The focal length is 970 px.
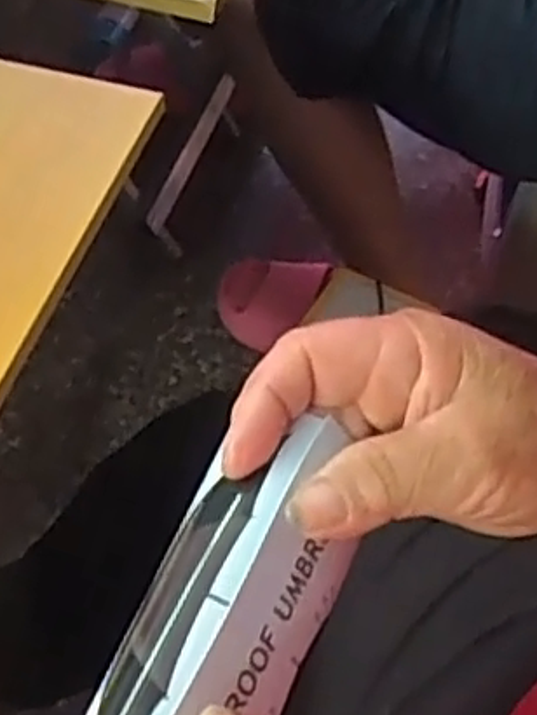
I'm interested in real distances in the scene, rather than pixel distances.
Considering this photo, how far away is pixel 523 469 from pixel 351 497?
4.6cm

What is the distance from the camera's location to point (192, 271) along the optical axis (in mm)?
1159

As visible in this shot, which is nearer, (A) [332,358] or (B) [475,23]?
(A) [332,358]

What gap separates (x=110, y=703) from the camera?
23.4cm

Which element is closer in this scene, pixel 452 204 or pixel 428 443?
pixel 428 443

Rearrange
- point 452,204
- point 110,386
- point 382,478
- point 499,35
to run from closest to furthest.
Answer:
point 382,478
point 499,35
point 110,386
point 452,204

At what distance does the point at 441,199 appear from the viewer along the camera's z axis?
51.26 inches

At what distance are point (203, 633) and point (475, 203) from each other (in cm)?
114.4

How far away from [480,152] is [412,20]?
134 millimetres

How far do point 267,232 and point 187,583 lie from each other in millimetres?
1131

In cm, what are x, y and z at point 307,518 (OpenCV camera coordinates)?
(1.0, 4.2, 25.4)

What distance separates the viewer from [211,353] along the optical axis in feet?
3.627

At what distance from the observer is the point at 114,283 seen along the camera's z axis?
113.3cm

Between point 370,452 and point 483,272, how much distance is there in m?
0.938

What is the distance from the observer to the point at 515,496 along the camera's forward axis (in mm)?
258

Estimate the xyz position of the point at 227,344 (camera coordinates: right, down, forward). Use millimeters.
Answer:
(-47, -16, 1113)

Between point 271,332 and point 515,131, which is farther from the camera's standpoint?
point 271,332

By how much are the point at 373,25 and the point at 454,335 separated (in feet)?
1.983

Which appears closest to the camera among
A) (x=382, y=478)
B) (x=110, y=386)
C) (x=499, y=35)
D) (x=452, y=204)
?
(x=382, y=478)

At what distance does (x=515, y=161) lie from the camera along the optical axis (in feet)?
2.800

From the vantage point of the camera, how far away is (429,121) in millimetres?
843

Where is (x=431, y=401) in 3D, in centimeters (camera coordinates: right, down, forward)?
(4.4, 1.2, 26.5)

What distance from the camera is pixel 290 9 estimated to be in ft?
2.650
